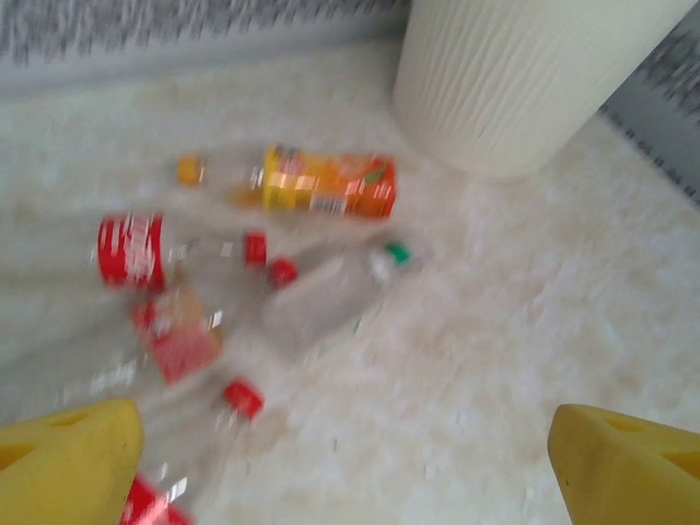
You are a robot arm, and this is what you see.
In a sideways sweep starting at the far left edge of the camera view, does the gripper line up with the green cap located at (398, 253) after or before its current spot? after
Suppose the image is mirrored so that its left and right trade places. Is the bin located at (514, 77) then on the right or left side? left
Say someone nudges the bin located at (514, 77) straight away from the middle of the picture. Would it slide right or left? right
